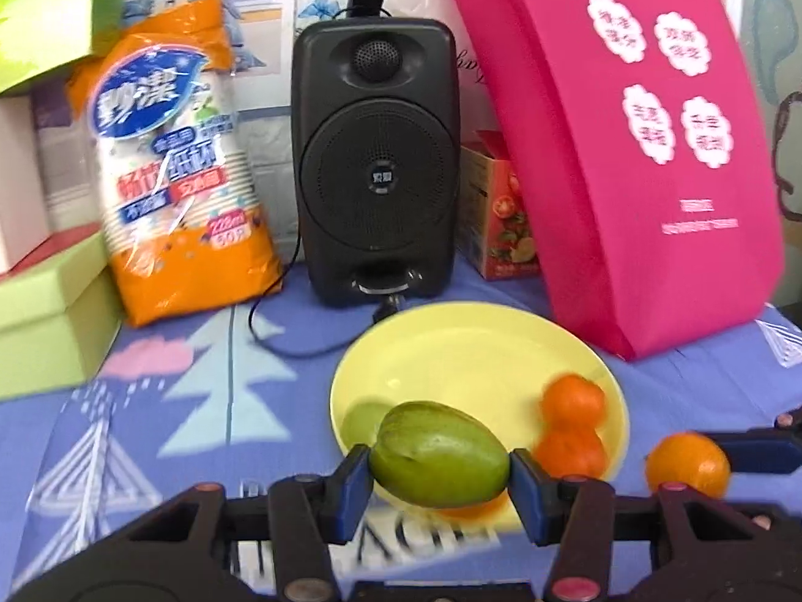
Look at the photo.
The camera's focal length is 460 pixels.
> The green fruit at (435, 457) vs the black speaker at (374, 84), which is nearer the lens?
the green fruit
> Estimate the distance between the camera and the yellow plate at (486, 361). [mm]
325 mm
> Could you estimate how far the pink bag at (608, 48) is from the camera? [mm]
303 mm
